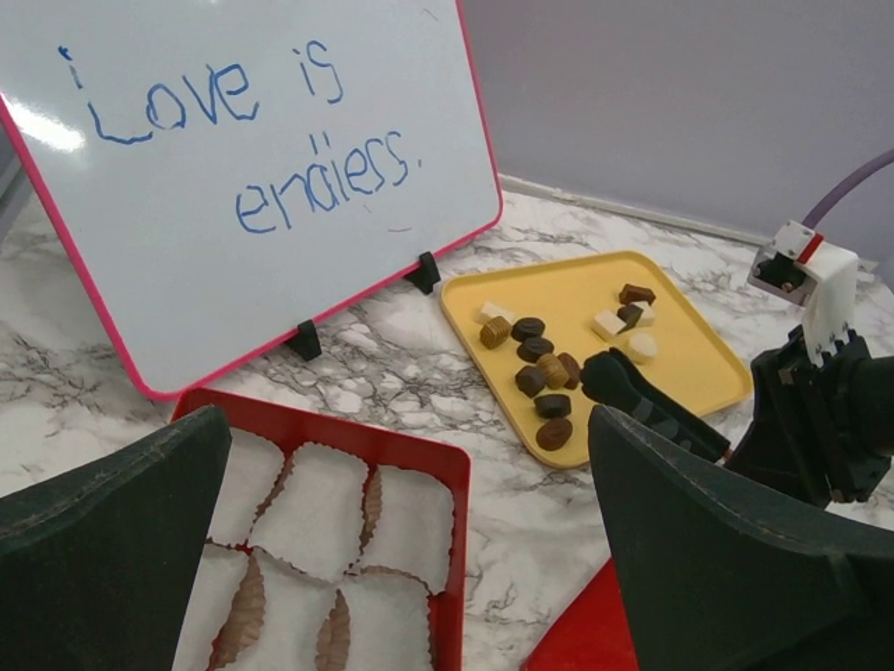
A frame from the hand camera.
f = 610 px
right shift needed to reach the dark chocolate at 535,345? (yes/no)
Yes
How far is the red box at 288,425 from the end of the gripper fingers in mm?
290 mm
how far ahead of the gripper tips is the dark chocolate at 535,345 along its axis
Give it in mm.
285 mm
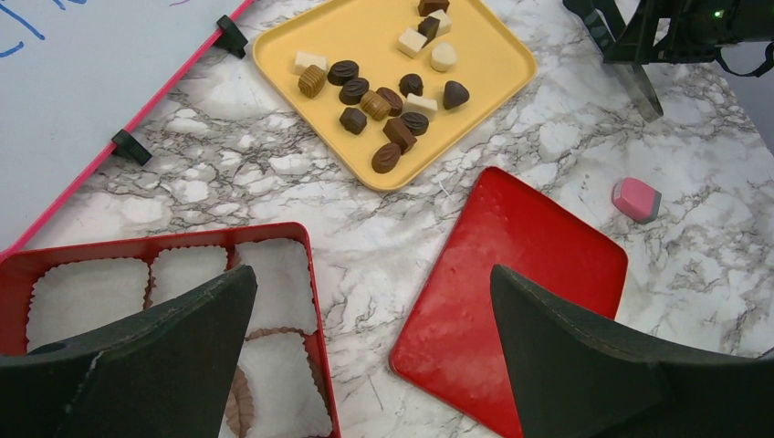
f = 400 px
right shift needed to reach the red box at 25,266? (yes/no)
No
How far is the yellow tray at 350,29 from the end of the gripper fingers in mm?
398 mm
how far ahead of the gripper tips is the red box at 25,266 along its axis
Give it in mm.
74 mm
